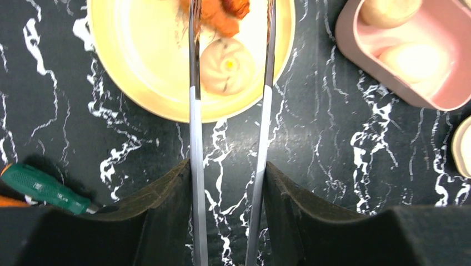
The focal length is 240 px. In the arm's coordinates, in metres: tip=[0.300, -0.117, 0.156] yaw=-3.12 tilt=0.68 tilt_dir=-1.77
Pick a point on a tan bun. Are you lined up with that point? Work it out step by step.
Tan bun: at (226, 60)
Going straight down, the gripper lands at: (208, 124)
Gap right in the picture ≈ 0.017 m
Gap up in the picture ≈ 0.070 m
Picture right, in the arm's axes = (cos(yaw), sin(yaw)) = (cos(-3.12), sin(-3.12)) = (-1.000, -0.022)
Picture up, in the arm's axes = (-sin(yaw), cos(yaw)) = (0.022, -1.000)
Move = gap right × picture right + gap up × picture up = 0.017 × (-1.000, -0.022) + 0.070 × (0.022, -1.000) = (-0.015, -0.070) m
Goal = tip + move = (0.300, -0.117) + (-0.015, -0.070) = (0.285, -0.187) m
Length of the move = √((-0.015)² + (-0.070)²) = 0.072 m
Lined up (within 0.02 m)? 0.072 ≥ 0.02, so no
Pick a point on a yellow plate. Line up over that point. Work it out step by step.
Yellow plate: at (138, 27)
Going straight down, the gripper lands at: (208, 124)
Gap right in the picture ≈ -0.071 m
Gap up in the picture ≈ 0.105 m
Picture right, in the arm's axes = (cos(yaw), sin(yaw)) = (cos(-3.12), sin(-3.12)) = (-1.000, -0.022)
Picture up, in the arm's axes = (-sin(yaw), cos(yaw)) = (0.022, -1.000)
Move = gap right × picture right + gap up × picture up = -0.071 × (-1.000, -0.022) + 0.105 × (0.022, -1.000) = (0.073, -0.103) m
Goal = tip + move = (0.300, -0.117) + (0.073, -0.103) = (0.373, -0.220) m
Length of the move = √(0.073² + (-0.103)²) = 0.126 m
Lined up before moving (within 0.02 m)? 0.126 ≥ 0.02, so no
